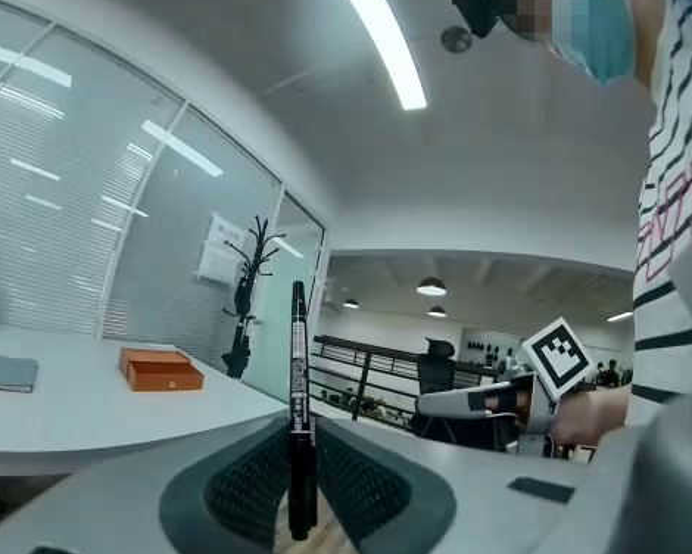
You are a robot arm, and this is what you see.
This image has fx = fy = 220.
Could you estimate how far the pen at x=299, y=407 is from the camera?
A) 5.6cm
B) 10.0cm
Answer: B
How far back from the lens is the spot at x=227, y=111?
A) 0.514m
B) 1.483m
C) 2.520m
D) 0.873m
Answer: B
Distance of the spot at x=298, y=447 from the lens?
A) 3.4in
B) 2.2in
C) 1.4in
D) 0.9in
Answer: A
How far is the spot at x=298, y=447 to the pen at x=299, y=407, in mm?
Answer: 20mm.
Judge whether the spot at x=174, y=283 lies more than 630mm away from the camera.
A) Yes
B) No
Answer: A
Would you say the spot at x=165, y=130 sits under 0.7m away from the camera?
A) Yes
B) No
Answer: B
